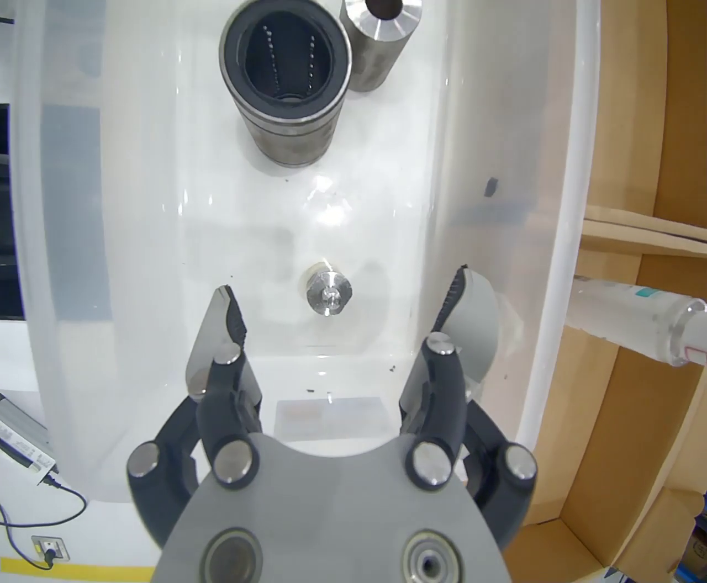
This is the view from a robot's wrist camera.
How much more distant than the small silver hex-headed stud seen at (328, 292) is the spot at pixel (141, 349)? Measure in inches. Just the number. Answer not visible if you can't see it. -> 1.3
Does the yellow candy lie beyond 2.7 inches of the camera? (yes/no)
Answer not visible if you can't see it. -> not visible
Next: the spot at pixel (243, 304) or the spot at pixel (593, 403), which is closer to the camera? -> spot at pixel (243, 304)
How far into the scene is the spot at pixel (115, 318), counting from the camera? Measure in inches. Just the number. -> 6.5
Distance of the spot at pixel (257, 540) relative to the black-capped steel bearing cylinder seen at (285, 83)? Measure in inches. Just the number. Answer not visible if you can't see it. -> 7.4
